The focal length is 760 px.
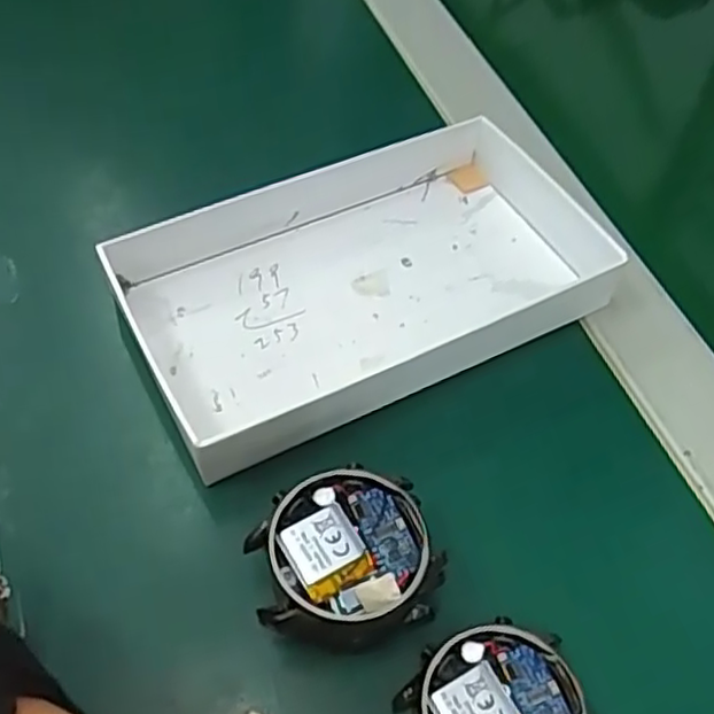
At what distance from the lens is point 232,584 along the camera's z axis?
233 millimetres

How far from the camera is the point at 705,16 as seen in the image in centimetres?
75.0

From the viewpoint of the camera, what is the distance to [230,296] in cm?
29.7

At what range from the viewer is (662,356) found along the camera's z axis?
290 millimetres

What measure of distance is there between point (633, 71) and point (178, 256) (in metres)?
0.665

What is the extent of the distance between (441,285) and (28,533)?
0.177 meters

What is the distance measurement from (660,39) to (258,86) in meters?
0.405

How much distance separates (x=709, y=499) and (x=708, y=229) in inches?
30.02

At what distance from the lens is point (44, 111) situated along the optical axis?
645 millimetres

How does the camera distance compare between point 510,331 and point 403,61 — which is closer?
point 510,331

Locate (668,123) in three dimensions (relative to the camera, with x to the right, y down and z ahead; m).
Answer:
(0.342, -0.256, 0.849)

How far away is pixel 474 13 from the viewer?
0.697m

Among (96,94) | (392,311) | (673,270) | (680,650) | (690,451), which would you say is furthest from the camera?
(673,270)

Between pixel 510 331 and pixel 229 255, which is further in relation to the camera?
pixel 229 255

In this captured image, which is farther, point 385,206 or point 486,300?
point 385,206

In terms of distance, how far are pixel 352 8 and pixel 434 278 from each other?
1.214 ft

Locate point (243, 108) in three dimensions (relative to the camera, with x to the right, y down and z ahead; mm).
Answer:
(-104, -228, 696)

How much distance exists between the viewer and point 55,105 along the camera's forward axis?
640mm

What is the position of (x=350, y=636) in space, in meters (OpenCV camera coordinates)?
(-0.002, 0.083, 0.223)

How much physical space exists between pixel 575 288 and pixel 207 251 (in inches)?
5.64

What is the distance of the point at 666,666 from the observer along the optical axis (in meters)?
0.226

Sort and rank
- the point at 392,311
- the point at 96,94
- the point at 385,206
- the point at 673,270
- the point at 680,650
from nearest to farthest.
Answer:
the point at 680,650 < the point at 392,311 < the point at 385,206 < the point at 96,94 < the point at 673,270

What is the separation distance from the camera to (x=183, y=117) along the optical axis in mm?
697
